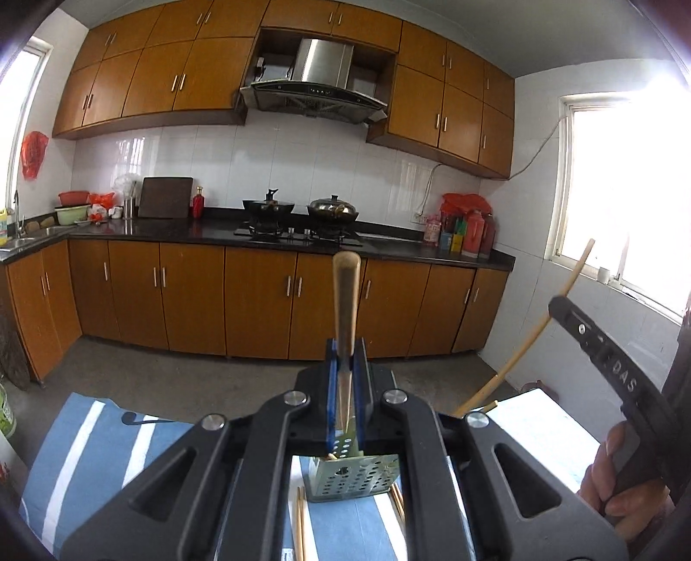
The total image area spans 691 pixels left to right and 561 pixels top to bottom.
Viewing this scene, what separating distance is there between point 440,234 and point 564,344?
126.2 centimetres

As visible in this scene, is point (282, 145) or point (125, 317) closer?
point (125, 317)

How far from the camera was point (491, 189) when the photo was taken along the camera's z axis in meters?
1.949

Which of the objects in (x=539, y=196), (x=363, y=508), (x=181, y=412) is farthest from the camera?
(x=539, y=196)

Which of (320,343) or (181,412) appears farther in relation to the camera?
(320,343)

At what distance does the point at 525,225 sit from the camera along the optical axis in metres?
1.599

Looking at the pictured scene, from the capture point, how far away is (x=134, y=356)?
1244mm

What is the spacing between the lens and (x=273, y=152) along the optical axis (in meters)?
1.644

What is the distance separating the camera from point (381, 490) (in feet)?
1.040

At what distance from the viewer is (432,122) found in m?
1.456

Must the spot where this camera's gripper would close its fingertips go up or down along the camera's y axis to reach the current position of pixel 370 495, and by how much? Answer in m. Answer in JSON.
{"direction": "down", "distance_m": 0.297}

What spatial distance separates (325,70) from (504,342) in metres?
2.275

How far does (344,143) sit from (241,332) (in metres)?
1.449

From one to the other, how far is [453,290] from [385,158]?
3.567 feet

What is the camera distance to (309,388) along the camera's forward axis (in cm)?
8.6

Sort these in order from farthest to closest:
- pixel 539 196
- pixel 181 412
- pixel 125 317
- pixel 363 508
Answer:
pixel 539 196 → pixel 125 317 → pixel 181 412 → pixel 363 508

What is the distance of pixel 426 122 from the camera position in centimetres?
144.9

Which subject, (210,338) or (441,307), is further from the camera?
(441,307)

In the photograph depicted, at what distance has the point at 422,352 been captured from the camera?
70.11 inches

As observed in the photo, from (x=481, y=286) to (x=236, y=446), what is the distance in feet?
6.302

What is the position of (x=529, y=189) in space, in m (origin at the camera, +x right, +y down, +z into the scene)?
(1.376, -0.688, 1.542)

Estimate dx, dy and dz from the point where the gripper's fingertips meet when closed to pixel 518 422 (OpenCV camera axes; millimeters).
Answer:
(429, 314, 353)

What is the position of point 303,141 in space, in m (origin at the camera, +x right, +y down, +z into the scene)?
(-0.288, -0.987, 1.666)

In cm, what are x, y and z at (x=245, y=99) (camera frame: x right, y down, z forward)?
(-61.5, -113.3, 127.4)

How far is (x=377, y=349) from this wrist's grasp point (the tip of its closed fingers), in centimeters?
161.2

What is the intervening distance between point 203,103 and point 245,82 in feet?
0.919

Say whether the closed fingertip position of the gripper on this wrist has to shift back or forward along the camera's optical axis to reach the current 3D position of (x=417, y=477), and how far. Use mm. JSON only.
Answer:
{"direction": "back", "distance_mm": 86}
